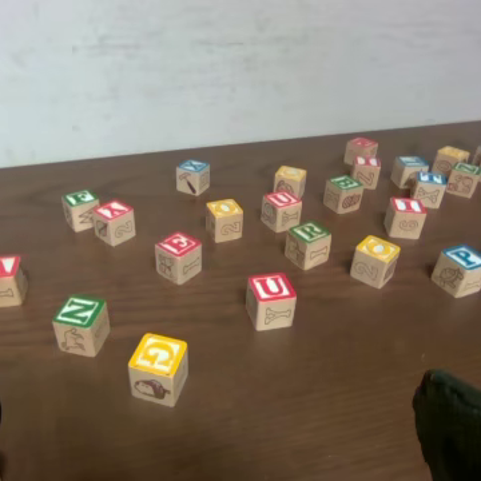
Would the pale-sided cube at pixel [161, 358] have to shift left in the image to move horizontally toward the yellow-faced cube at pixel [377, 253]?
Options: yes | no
no

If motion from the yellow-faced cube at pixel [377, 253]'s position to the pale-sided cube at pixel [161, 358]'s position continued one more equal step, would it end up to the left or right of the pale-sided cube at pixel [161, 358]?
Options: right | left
left

